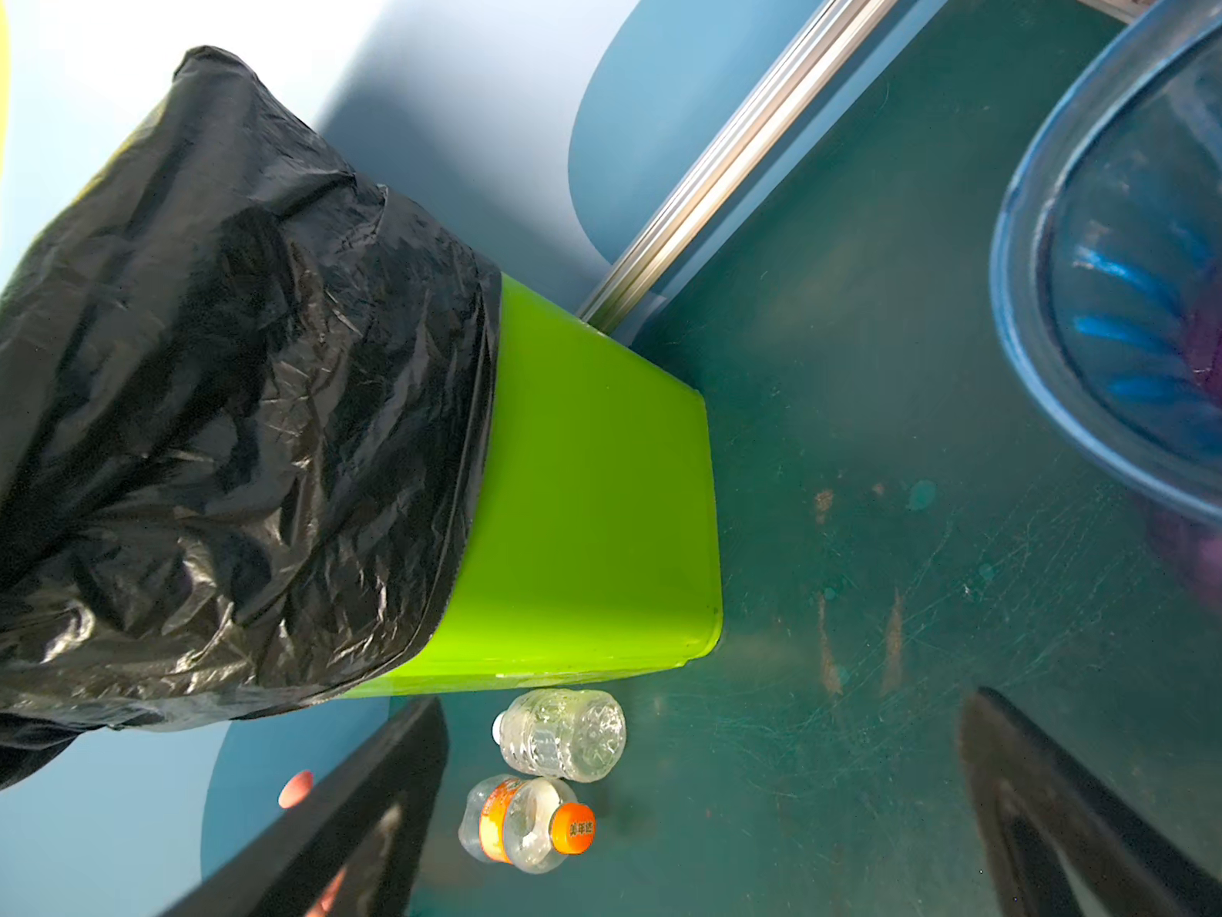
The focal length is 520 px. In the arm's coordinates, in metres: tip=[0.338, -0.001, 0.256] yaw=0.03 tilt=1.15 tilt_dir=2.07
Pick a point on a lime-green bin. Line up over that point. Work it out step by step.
Lime-green bin: at (585, 595)
Where the gripper would land: (1045, 713)
Offset right in the image: about -0.196 m
Offset up in the image: about 0.062 m
Image right, in the arm's axes = (cos(yaw), sin(yaw)) = (cos(0.03), sin(0.03)) = (1.000, 0.030)
Image up, in the arm's axes = (-sin(yaw), cos(yaw)) = (-0.030, 1.000)
Move = offset right * image right + offset up * image up = -0.196 * (1.000, 0.030) + 0.062 * (-0.030, 1.000) = (-0.198, 0.056) m
Goal = tip + move = (0.338, -0.001) + (-0.198, 0.056) = (0.140, 0.055) m
Length of the move = sqrt((-0.198)^2 + 0.056^2) = 0.206 m
Already lined up (within 0.02 m)? 0.206 >= 0.02, so no
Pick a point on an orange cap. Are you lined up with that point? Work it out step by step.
Orange cap: at (575, 817)
Where the gripper would land: (1045, 713)
Offset right in the image: about -0.332 m
Offset up in the image: about -0.065 m
Image right, in the arm's axes = (cos(yaw), sin(yaw)) = (cos(0.03), sin(0.03)) = (1.000, 0.030)
Image up, in the arm's axes = (-sin(yaw), cos(yaw)) = (-0.030, 1.000)
Move = offset right * image right + offset up * image up = -0.332 * (1.000, 0.030) + (-0.065) * (-0.030, 1.000) = (-0.330, -0.075) m
Goal = tip + move = (0.338, -0.001) + (-0.330, -0.075) = (0.008, -0.076) m
Length of the move = sqrt((-0.330)^2 + (-0.075)^2) = 0.338 m
Lined up (within 0.02 m)? 0.338 >= 0.02, so no
